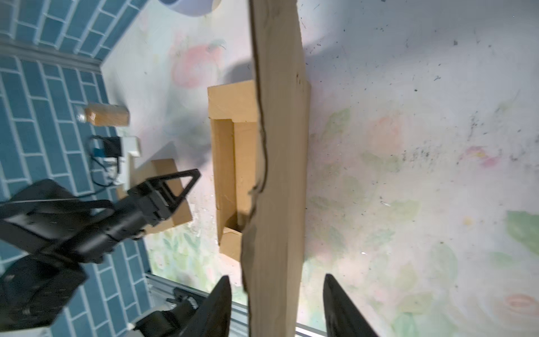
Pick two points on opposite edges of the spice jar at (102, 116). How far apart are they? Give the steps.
Real span: about 5.8 cm
Edges: (102, 125), (103, 104)
Span in pixels = sqrt((103 - 102)^2 + (125 - 104)^2) = 21 px
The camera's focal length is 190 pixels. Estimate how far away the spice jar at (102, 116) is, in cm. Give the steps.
Depth = focal length * real span / span in pixels = 190 * 5.8 / 21 = 52.5 cm
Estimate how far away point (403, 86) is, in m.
0.228
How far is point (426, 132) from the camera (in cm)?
22.4
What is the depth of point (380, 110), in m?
0.244
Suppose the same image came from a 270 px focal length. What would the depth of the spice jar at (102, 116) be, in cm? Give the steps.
Depth = focal length * real span / span in pixels = 270 * 5.8 / 21 = 74.6 cm
